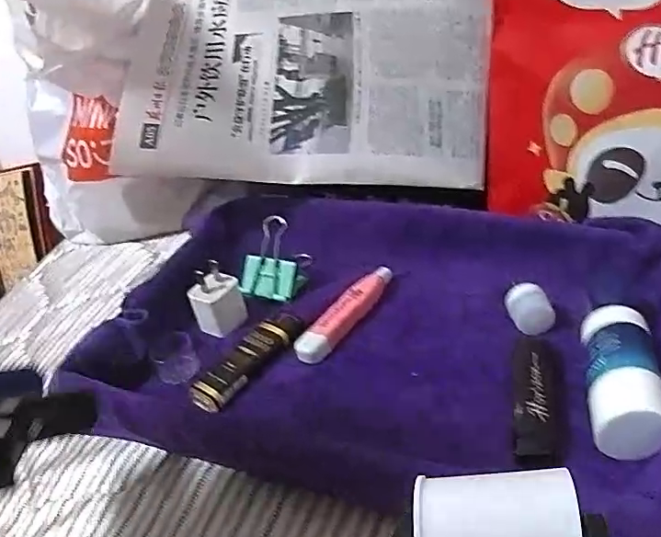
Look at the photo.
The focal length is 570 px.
In camera coordinates, pixel x=199, y=423 has a depth of 10.0 inches.
In this image, the depth of pixel x=233, y=347 is roughly 13.6 inches.
Seen from the camera, pixel x=456, y=383 lies at a depth of 11.1 inches.
The nearer to the camera, of pixel x=150, y=231 and pixel x=604, y=257, is pixel x=604, y=257.
The camera is separated from pixel x=55, y=289 by 18.9 inches.
